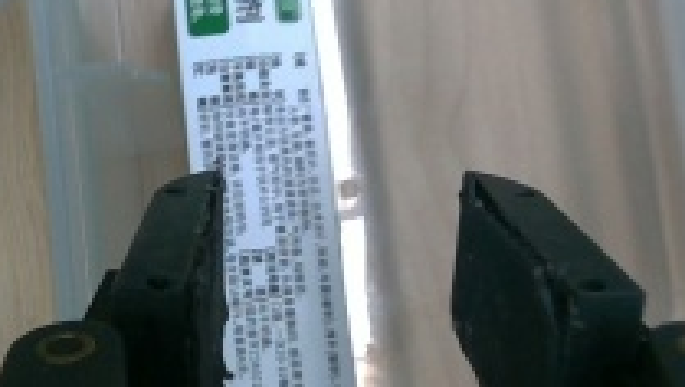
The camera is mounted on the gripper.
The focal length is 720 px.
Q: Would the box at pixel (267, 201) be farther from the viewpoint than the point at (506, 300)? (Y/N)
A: Y
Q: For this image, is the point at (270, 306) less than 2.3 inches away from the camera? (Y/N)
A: N
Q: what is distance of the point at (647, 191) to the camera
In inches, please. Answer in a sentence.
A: The estimated depth of the point at (647, 191) from the camera is 10.0 inches.
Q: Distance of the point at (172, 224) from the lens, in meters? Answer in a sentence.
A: The z-distance from the camera to the point at (172, 224) is 0.087 meters.
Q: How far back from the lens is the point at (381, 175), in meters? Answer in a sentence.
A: From the lens, the point at (381, 175) is about 0.236 meters away.
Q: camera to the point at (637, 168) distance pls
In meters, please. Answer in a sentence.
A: The distance between the lens and the point at (637, 168) is 0.253 meters.
